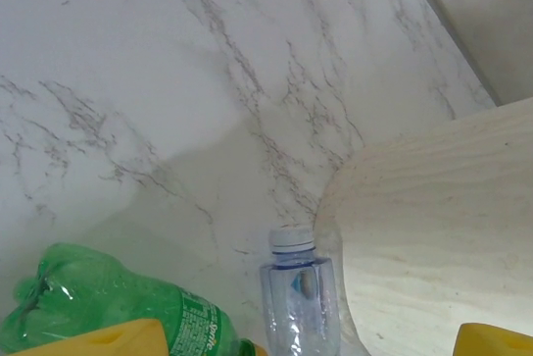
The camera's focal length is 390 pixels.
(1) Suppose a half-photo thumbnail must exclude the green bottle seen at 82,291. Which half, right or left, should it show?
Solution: right
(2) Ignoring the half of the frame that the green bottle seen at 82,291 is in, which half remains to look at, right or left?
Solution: right
